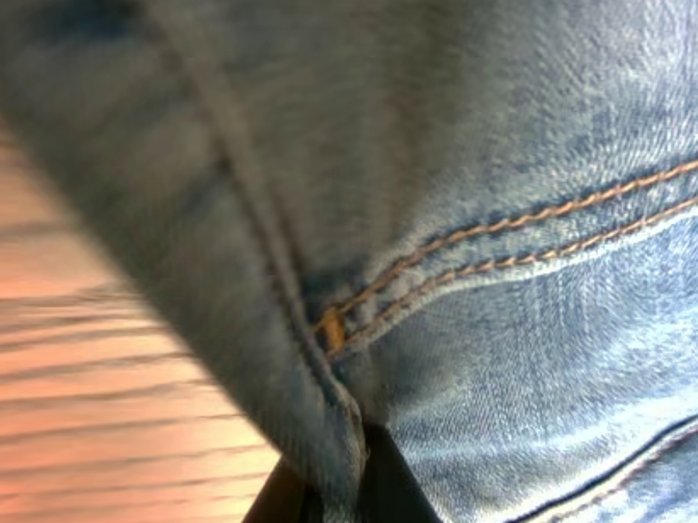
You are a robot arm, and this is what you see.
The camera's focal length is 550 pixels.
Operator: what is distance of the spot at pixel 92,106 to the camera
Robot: 7.3 cm
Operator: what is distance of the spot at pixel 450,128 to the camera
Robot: 8.3 cm
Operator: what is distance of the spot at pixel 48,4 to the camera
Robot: 6.5 cm
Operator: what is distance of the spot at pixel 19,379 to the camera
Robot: 9.8 cm
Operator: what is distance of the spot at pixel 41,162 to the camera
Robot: 7.6 cm
